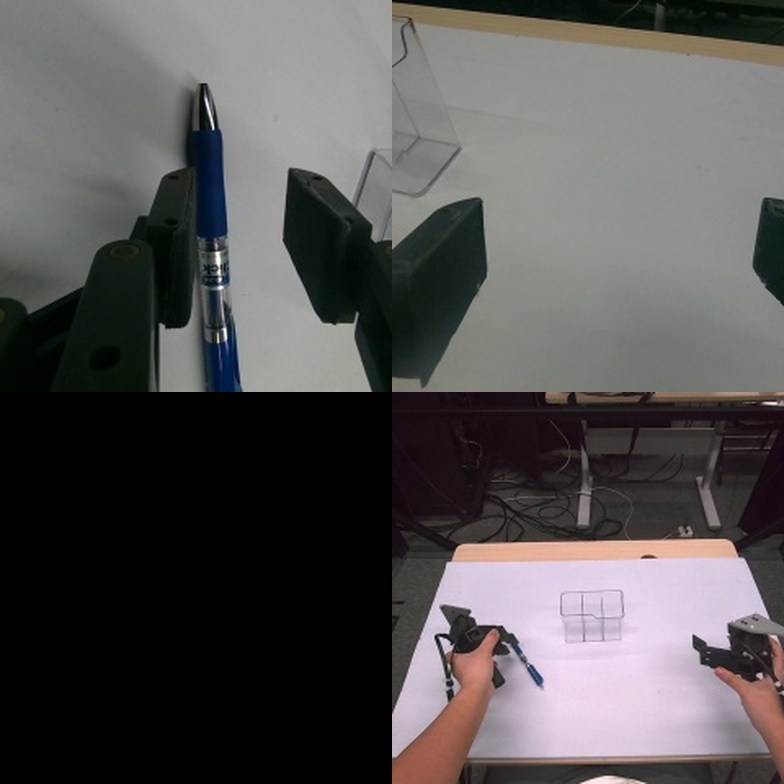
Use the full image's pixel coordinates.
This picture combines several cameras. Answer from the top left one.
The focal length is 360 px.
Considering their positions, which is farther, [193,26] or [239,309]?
[239,309]

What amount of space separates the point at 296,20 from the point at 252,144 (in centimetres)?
6.0

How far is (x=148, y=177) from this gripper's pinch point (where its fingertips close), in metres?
0.037

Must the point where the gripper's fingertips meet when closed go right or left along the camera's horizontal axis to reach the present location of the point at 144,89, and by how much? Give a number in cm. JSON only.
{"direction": "left", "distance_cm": 3.3}

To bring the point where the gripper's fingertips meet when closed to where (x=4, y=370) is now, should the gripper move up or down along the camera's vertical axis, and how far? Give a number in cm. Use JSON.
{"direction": "down", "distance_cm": 1.6}

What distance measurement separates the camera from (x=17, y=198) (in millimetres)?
101

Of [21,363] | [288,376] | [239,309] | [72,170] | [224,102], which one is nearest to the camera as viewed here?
[21,363]

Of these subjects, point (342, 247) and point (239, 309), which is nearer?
point (342, 247)

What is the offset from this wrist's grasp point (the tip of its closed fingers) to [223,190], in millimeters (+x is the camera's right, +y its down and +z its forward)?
(-6, -10, 18)

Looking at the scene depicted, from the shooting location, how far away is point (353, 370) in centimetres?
22.7

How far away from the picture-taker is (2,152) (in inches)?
3.83

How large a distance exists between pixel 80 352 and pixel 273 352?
150 millimetres

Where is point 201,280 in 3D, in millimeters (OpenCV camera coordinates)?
(2, 32, 137)

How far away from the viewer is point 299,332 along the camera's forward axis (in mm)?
186

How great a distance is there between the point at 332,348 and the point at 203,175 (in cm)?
15.0

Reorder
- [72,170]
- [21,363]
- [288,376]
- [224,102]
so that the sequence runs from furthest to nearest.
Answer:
[288,376] > [224,102] > [72,170] > [21,363]

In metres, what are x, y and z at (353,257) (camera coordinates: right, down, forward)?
(0.034, 0.013, 0.074)

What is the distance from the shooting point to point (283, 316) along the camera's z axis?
176mm

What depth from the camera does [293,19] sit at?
0.152m

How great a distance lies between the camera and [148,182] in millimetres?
123

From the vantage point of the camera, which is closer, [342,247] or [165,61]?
[342,247]

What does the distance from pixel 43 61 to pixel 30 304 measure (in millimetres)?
69

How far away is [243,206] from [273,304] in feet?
0.181

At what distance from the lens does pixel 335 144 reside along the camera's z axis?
0.182 metres

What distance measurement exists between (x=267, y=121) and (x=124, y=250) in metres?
0.102

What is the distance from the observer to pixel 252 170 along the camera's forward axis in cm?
15.0

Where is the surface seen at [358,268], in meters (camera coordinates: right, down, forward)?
(0.035, 0.016, 0.075)
